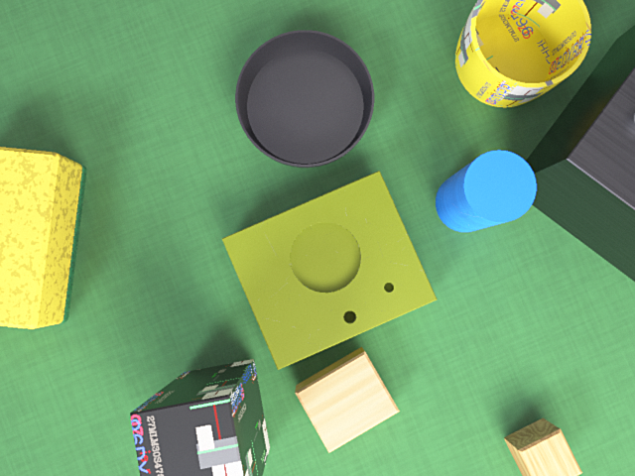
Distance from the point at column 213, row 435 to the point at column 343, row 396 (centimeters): 9.4 centimetres
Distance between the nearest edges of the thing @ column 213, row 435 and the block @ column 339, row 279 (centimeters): 1.3 centimetres
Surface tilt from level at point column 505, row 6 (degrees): 84 degrees
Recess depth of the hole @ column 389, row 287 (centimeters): 0.5 centimetres
